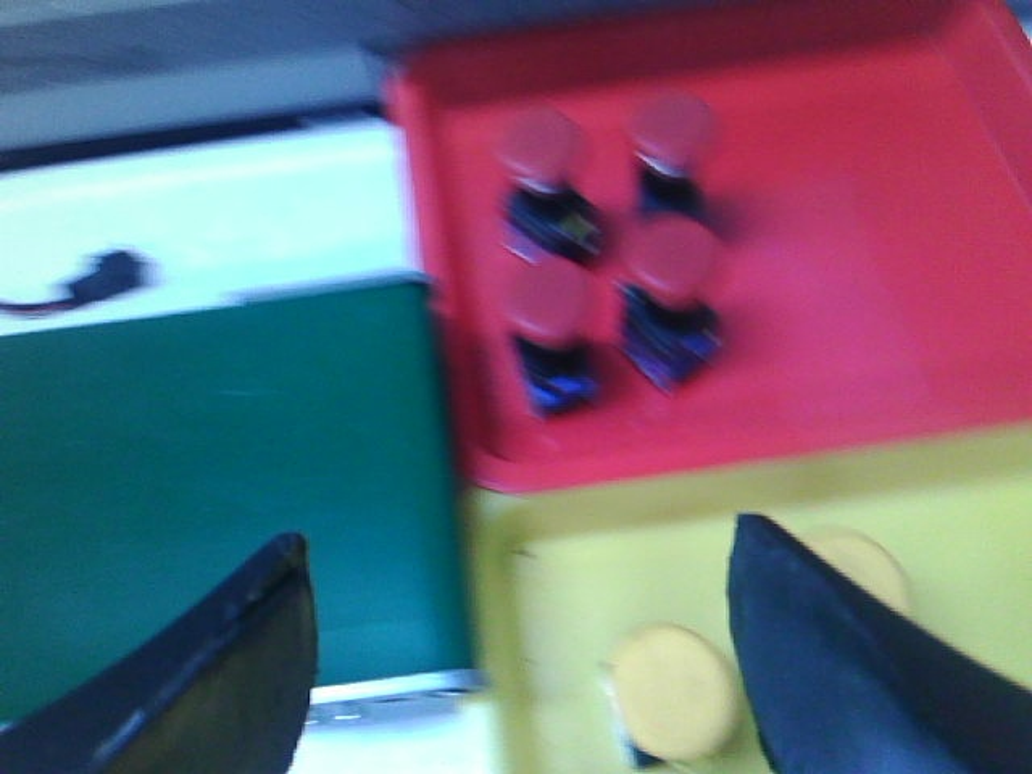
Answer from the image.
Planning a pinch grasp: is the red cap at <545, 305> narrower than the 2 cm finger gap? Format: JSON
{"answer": false}
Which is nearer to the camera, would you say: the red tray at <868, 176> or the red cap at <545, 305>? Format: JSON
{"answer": "red cap"}
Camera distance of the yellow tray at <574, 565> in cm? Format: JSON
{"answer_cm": 33.6}
